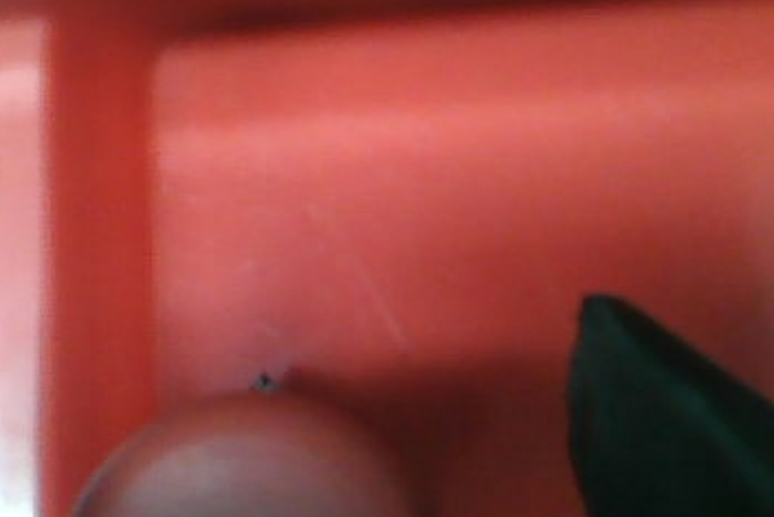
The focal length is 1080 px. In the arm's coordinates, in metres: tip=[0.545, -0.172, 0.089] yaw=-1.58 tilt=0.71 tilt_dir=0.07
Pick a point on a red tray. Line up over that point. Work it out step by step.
Red tray: at (348, 168)
Spot straight below the gripper: (268, 398)
Error right in the image ≈ 0.011 m
Error up in the image ≈ 0.041 m
Image right, in the arm's axes = (cos(yaw), sin(yaw)) = (cos(-1.58), sin(-1.58)) = (-0.009, -1.000)
Image up, in the arm's axes = (-sin(yaw), cos(yaw)) = (1.000, -0.009)
Move = error right × image right + error up × image up = 0.011 × (-0.009, -1.000) + 0.041 × (1.000, -0.009) = (0.041, -0.011) m
New position = tip + move = (0.545, -0.172) + (0.041, -0.011) = (0.586, -0.183) m
Length of the move = √(0.041² + (-0.011)²) = 0.042 m
Already lined up (within 0.02 m)? 0.042 ≥ 0.02, so no
